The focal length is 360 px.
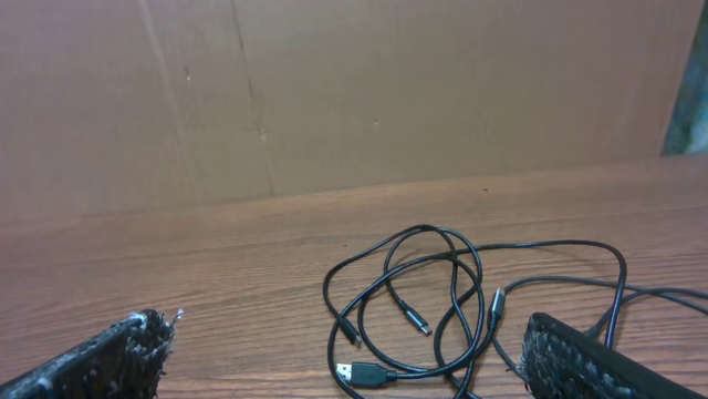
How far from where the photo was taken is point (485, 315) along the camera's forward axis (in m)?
0.34

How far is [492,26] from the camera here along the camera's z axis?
52.4cm

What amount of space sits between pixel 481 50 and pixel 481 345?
428 millimetres

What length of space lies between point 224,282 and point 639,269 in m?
0.46

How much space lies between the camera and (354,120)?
59.0 cm

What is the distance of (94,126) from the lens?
0.61 m

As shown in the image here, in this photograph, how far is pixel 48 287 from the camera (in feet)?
1.56

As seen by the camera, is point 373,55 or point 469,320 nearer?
point 469,320

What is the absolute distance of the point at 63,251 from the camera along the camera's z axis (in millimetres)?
566

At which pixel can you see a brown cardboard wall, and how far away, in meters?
(331, 100), 0.580 meters

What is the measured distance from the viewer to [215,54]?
1.834ft

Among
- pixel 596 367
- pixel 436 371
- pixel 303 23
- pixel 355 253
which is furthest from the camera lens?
pixel 303 23

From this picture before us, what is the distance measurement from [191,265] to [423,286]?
0.31 m

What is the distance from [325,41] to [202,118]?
9.48 inches

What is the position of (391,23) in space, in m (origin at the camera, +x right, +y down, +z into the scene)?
(0.060, -0.257, 0.530)

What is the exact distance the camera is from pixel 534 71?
1.798ft

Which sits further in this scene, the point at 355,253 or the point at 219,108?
the point at 219,108

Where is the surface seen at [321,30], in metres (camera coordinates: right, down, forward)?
(-0.044, -0.251, 0.538)
